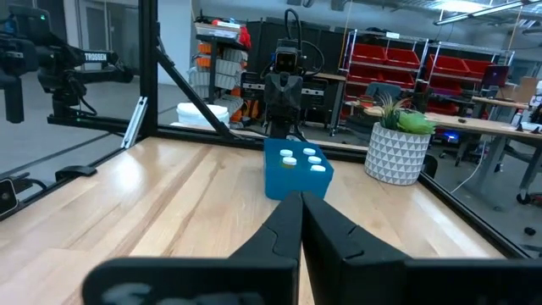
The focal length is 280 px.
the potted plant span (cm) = 18
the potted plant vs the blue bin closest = blue bin
